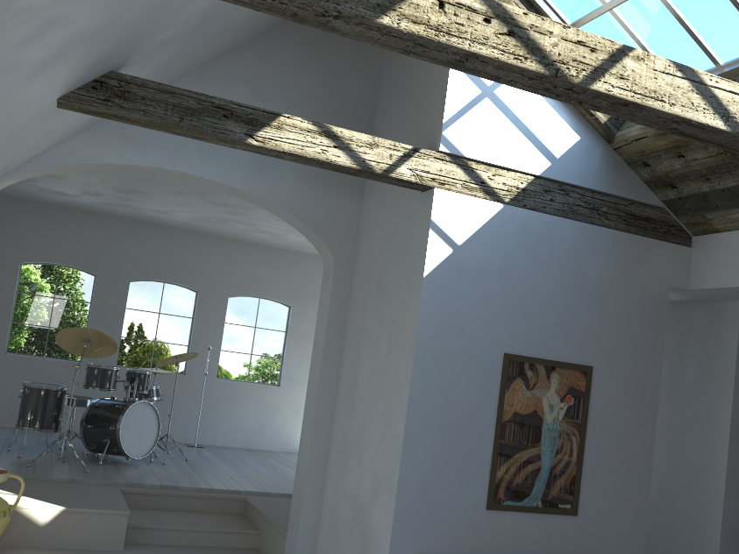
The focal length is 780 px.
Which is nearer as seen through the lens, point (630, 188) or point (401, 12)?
point (401, 12)

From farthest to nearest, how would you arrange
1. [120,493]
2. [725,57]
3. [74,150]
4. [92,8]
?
[120,493] → [74,150] → [725,57] → [92,8]

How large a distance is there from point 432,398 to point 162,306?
21.8ft

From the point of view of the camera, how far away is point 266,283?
37.0ft

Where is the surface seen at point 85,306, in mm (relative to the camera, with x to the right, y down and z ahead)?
(-3829, 396, 10379)

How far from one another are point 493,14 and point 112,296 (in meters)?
8.47

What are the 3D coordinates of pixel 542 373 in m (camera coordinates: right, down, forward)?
(1.19, 0.67, 5.37)

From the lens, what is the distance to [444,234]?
202 inches

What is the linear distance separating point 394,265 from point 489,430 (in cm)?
132

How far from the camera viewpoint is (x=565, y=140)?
5565 mm

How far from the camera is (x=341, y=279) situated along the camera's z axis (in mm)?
6203

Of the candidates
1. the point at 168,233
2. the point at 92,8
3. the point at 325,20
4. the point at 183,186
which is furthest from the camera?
the point at 168,233

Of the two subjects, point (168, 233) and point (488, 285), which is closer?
point (488, 285)

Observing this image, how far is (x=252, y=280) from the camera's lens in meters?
11.2

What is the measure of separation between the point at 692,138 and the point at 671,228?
7.96ft

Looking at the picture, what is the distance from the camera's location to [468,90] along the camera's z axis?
5.28 metres

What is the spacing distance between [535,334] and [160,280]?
6728mm

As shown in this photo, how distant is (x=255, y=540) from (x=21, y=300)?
525 cm

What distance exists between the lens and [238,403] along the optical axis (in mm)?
11001

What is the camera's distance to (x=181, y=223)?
10376mm

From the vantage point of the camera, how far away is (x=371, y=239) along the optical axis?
601 cm

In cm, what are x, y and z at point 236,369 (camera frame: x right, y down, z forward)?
(-192, 133, 1113)

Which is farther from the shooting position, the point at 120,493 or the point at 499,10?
the point at 120,493
